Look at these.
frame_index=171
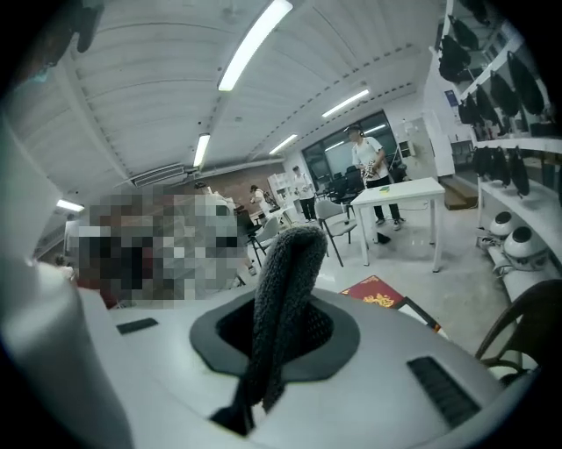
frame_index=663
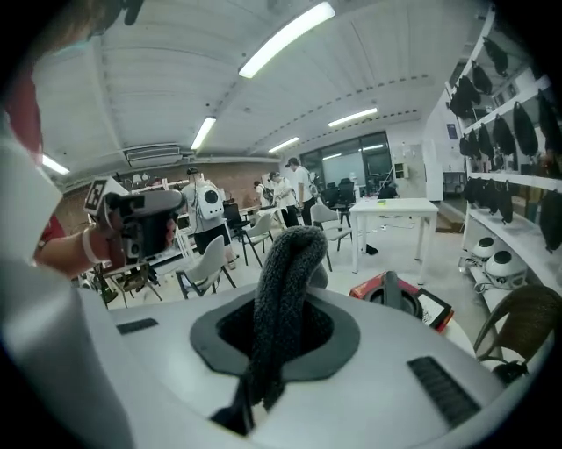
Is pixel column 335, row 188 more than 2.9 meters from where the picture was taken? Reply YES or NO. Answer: YES
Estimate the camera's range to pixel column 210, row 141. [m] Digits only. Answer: 3.18
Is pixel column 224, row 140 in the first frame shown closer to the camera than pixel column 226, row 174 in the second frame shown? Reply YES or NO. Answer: YES
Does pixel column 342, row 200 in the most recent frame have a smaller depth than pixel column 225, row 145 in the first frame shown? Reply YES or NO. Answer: NO
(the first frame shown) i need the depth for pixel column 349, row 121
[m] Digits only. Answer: 3.52
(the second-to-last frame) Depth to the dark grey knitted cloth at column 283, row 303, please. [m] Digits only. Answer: 0.06
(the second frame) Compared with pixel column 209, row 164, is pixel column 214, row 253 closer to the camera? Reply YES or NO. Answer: YES
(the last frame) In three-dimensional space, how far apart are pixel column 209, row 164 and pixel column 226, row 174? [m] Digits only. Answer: 0.69
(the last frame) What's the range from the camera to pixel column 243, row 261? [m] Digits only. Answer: 2.27
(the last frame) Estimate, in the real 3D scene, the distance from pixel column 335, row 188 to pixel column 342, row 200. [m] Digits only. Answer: 0.49
